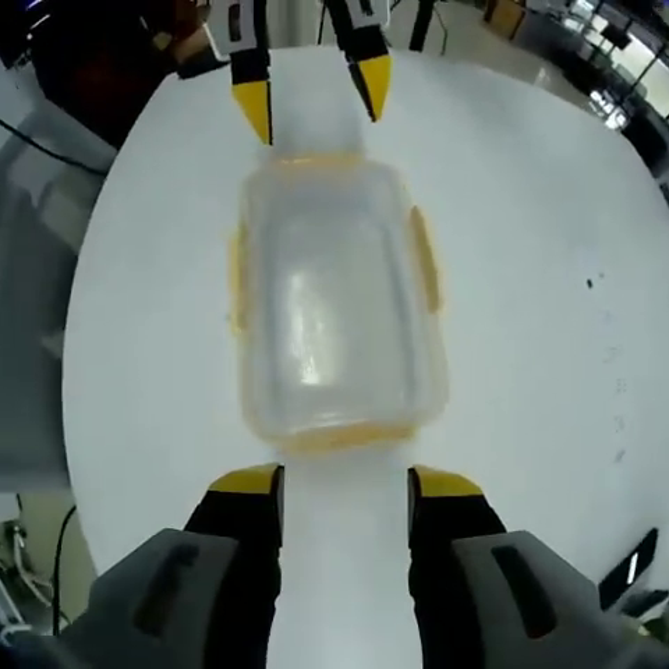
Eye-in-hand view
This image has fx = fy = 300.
<question>Measure the width of the container from the image. Use mm.</question>
<answer>About 165 millimeters</answer>
<question>For this image, determine the depth of the container. Use mm.</question>
<answer>About 228 millimeters</answer>
